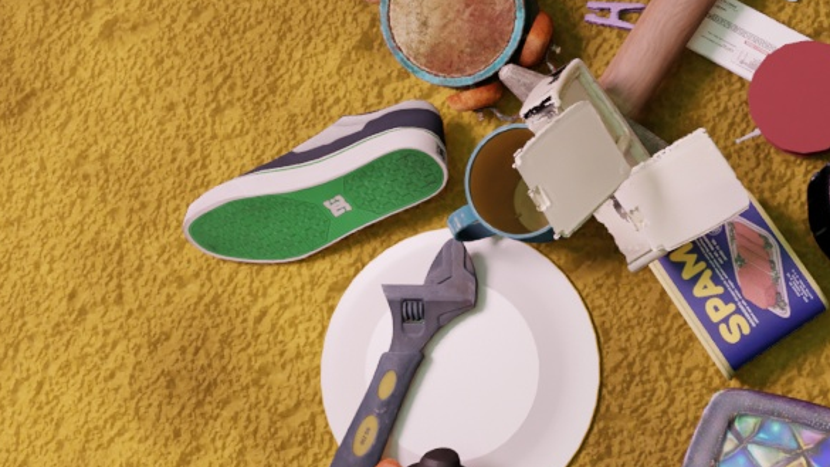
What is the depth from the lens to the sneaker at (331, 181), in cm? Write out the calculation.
Edges: (189, 241), (443, 121)
Physical size across the view ≈ 22.7 cm
Size in the image = √((443 − 189)² + (241 − 121)²) = 281 px
Focal length ≈ 1300 px
Depth = focal length × physical size ÷ size in the image = 1300 × 22.7 ÷ 281 = 105.0 cm
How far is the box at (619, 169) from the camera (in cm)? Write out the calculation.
Edges: (526, 99), (738, 216)
Physical size across the view ≈ 16.1 cm
Size in the image = √((738 − 526)² + (216 − 99)²) = 242 px
Depth = focal length × physical size ÷ size in the image = 1300 × 16.1 ÷ 242 = 86.5 cm
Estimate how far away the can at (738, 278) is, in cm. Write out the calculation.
Edges: (705, 235), (778, 342)
Physical size across the view ≈ 9.7 cm
Size in the image = √((778 − 705)² + (342 − 235)²) = 130 px
Depth = focal length × physical size ÷ size in the image = 1300 × 9.7 ÷ 130 = 97.0 cm
